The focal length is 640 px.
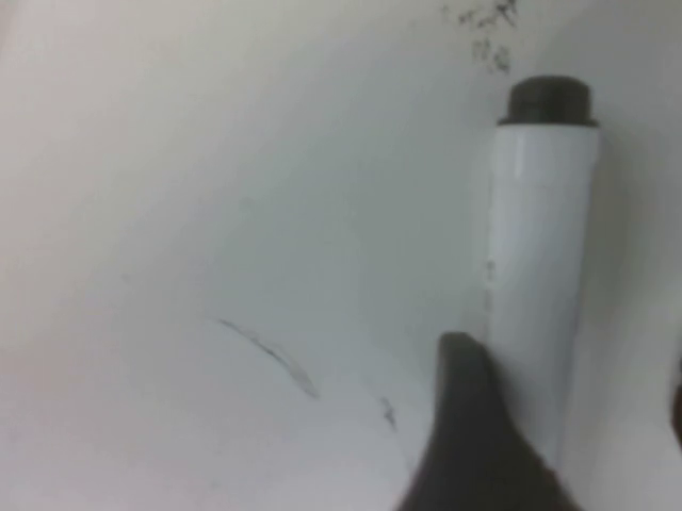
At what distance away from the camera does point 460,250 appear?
4.57 inches

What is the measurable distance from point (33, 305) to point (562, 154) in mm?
100

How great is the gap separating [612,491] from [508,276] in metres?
0.047

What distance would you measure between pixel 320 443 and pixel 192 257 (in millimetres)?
43

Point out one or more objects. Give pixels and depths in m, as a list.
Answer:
- pen (538, 245): 0.111 m

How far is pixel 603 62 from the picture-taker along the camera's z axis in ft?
0.358

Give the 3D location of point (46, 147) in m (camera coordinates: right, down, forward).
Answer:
(-0.052, -0.022, 0.118)

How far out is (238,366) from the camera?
0.123 meters

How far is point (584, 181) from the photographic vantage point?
0.357ft

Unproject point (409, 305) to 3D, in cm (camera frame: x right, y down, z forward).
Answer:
(1.5, 0.7, 11.9)

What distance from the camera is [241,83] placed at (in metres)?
0.114

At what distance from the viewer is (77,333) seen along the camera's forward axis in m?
0.124

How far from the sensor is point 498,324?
11.6 centimetres

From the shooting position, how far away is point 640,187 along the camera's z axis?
0.112 metres
